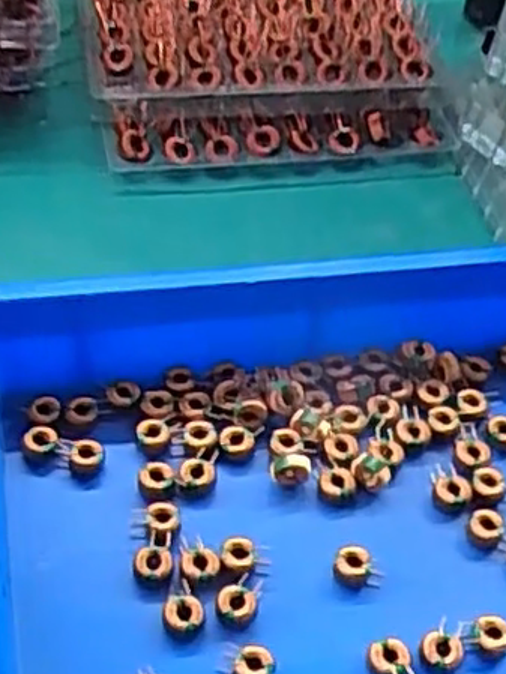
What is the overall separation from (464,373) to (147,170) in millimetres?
291

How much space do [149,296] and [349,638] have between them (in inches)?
8.88

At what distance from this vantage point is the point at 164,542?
1.693 feet

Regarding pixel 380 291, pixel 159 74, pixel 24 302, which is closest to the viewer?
pixel 24 302

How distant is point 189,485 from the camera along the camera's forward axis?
541 millimetres

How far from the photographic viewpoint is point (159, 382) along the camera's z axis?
595mm

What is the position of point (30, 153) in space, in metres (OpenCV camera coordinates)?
(-0.173, -0.140, 0.742)

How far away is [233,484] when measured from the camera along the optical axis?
554 millimetres

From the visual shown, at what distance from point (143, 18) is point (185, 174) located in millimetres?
144

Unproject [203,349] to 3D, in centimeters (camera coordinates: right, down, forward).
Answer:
(-3.1, 0.9, 59.3)

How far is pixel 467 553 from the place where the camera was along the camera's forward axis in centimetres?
54.2

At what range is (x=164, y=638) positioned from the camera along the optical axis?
484mm

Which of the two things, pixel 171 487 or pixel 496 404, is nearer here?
pixel 171 487

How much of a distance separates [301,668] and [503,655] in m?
0.108

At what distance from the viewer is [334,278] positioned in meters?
0.586

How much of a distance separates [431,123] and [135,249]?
273 millimetres

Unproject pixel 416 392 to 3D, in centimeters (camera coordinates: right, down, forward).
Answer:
(10.2, 3.7, 60.5)

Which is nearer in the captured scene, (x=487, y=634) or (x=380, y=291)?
(x=487, y=634)

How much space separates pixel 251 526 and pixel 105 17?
0.469 metres

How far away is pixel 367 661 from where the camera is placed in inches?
19.00

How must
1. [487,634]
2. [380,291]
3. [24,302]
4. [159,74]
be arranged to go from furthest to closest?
1. [159,74]
2. [380,291]
3. [24,302]
4. [487,634]

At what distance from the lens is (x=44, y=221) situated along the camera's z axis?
701mm

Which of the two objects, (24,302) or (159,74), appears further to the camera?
(159,74)
